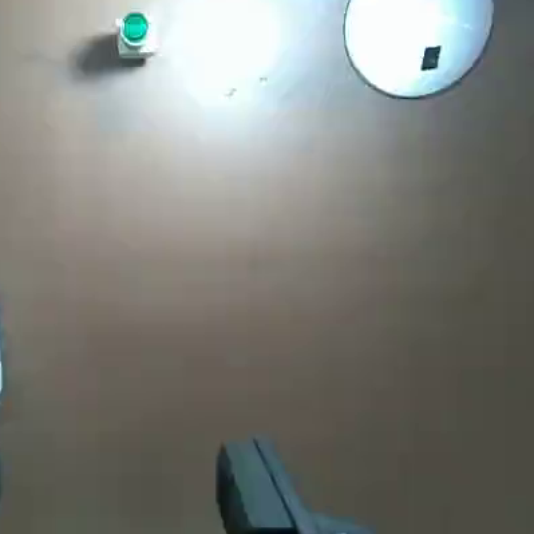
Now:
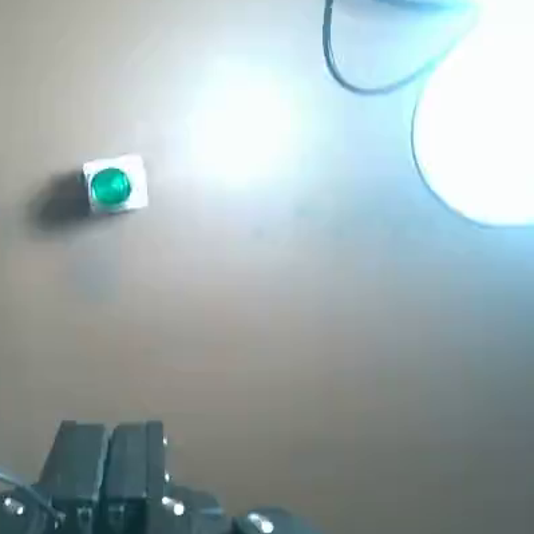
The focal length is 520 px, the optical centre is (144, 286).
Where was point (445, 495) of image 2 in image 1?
[354, 305]
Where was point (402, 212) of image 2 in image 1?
[335, 82]
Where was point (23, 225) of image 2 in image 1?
[66, 72]
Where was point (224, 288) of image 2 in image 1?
[205, 129]
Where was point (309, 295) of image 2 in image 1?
[266, 139]
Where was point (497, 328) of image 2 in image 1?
[397, 176]
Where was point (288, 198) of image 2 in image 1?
[255, 65]
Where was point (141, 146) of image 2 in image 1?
[154, 17]
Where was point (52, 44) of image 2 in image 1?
out of view
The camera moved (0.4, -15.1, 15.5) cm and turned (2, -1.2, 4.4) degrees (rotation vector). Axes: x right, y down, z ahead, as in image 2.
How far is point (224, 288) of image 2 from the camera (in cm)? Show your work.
Same point in image 1: (205, 129)
Lens distortion: small
Without the rotation = (205, 129) rotated by (-2, 1.2, -4.4) degrees = (204, 144)
Parallax in y = 144 - 288 = -144 px
Pixels from centre = 144 - 286 = -142 px
Depth = (focal length · move down - pixels from centre · move ahead) / parallax = (520 · (-15.1) - (-142) · 15.5) / (-144) = (-7852 - (-2201)) / (-144) = -5651 / (-144) = 39.2 cm
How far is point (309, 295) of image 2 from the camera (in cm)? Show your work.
Same point in image 1: (266, 139)
Lens distortion: small
Without the rotation = (266, 139) rotated by (-2, 1.2, -4.4) degrees = (265, 148)
Parallax in y = 148 - 295 = -147 px
Pixels from centre = 148 - 286 = -138 px
Depth = (focal length · move down - pixels from centre · move ahead) / parallax = (520 · (-15.1) - (-138) · 15.5) / (-147) = (-7852 - (-2139)) / (-147) = -5713 / (-147) = 38.9 cm
